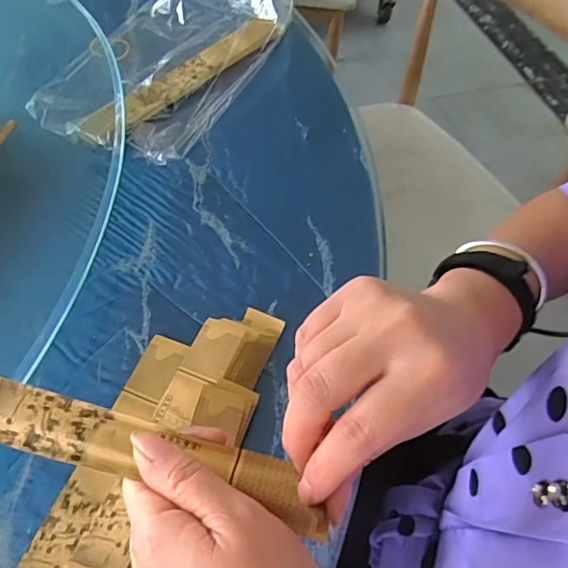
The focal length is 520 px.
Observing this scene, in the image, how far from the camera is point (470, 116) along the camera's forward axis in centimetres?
161.2

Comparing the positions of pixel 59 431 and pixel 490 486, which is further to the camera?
pixel 490 486

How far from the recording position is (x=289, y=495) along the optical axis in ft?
0.748

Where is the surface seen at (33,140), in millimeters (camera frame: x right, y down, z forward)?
(-235, -135, 473)

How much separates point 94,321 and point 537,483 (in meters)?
0.302

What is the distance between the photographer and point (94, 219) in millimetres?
434

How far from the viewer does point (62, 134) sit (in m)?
0.473

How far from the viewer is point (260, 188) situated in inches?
18.24

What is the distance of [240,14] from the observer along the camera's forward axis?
1.890 feet

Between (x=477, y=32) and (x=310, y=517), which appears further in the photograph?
(x=477, y=32)

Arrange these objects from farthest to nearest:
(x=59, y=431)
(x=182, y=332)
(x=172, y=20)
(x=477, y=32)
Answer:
(x=477, y=32) → (x=172, y=20) → (x=182, y=332) → (x=59, y=431)

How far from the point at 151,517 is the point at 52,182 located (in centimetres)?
34.1

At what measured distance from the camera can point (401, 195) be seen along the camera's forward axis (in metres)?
0.857

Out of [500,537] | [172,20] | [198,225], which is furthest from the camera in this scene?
[172,20]

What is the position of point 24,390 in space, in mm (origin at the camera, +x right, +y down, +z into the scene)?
(-123, 50, 247)

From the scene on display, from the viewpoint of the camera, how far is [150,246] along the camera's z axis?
0.423 metres

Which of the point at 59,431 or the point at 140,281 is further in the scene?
the point at 140,281

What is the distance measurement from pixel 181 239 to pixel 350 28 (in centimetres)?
166.2

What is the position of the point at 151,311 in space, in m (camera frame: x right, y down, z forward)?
(-0.100, 0.020, 0.390)

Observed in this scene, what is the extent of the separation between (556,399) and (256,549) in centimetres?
16.8

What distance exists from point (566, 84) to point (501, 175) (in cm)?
58.3

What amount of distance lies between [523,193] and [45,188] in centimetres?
130.0

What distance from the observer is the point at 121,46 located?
567 millimetres
